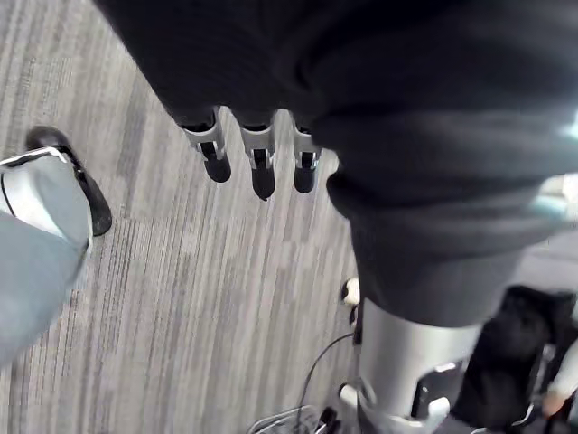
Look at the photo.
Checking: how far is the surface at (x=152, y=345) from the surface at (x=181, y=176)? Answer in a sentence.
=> The straight-line distance between the surface at (x=152, y=345) and the surface at (x=181, y=176) is 37.1 centimeters.
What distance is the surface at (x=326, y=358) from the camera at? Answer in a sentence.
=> The depth of the surface at (x=326, y=358) is 102.8 centimeters.
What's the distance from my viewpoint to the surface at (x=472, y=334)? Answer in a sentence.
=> Seen from the camera, the surface at (x=472, y=334) lies at a depth of 7.2 centimeters.
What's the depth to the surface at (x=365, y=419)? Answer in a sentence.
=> The surface at (x=365, y=419) sits 10.4 centimeters from the camera.
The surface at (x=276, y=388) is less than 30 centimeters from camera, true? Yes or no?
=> No
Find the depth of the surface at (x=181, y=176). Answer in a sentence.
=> The depth of the surface at (x=181, y=176) is 58.5 centimeters.
